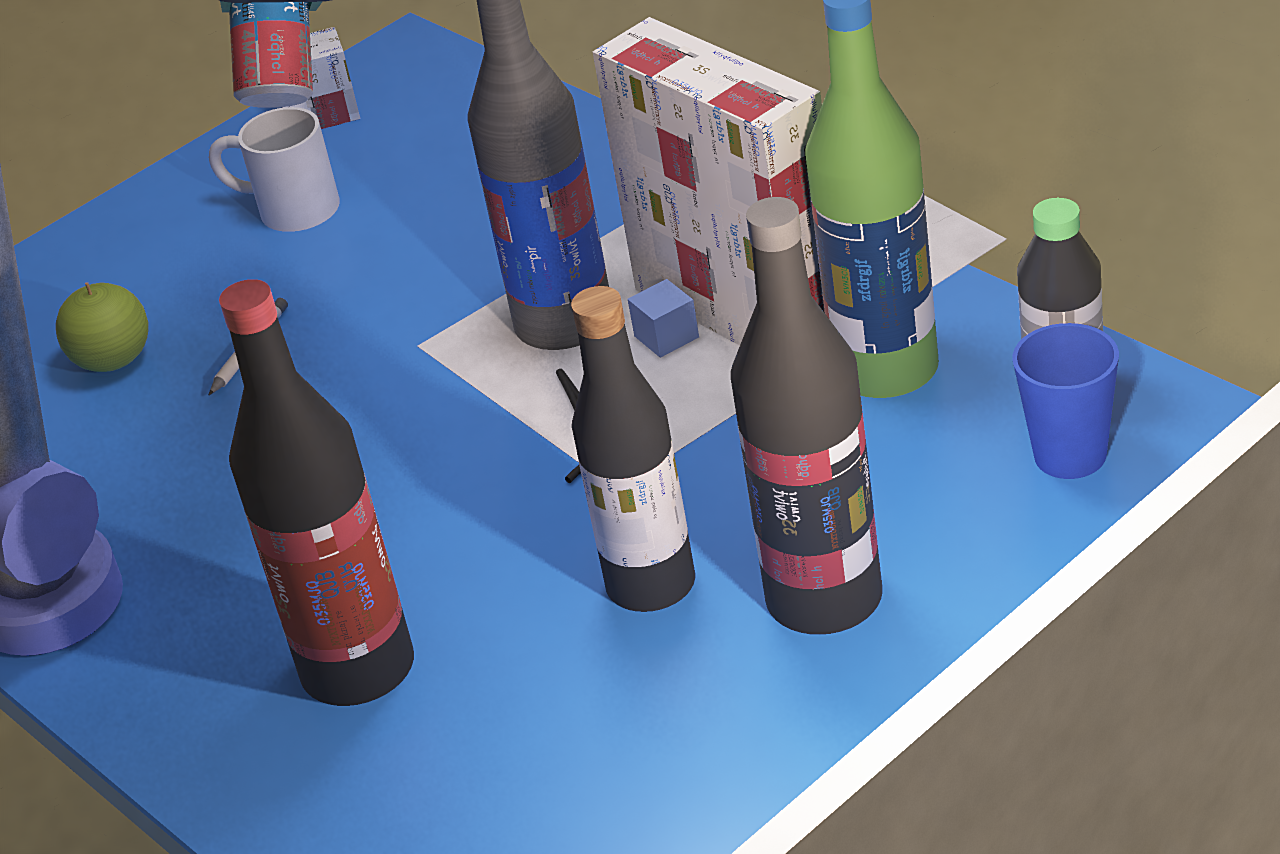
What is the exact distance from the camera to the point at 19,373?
5.282 ft

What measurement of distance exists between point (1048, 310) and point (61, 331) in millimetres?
738

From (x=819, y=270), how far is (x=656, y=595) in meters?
0.28

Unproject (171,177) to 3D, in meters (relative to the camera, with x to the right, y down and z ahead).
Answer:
(-0.393, -0.209, 2.134)

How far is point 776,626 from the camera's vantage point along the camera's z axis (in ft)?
5.32

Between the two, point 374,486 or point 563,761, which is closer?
point 563,761

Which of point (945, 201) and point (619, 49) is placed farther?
point (945, 201)

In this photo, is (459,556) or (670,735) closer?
(670,735)

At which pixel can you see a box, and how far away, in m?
[703, 163], 1.753 m

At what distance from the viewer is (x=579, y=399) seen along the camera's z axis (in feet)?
5.14

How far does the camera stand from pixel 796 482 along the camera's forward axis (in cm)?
152.8

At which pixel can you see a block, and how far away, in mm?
[663, 318], 1832 mm

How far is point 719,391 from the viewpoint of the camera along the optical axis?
181.0 cm

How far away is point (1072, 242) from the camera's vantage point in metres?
1.66

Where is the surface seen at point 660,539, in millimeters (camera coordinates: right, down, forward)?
(13, 71, 1613)

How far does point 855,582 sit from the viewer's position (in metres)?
1.59

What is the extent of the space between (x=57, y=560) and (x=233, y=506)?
158 mm

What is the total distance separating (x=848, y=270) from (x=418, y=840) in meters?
0.48

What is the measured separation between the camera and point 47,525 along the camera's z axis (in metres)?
1.65
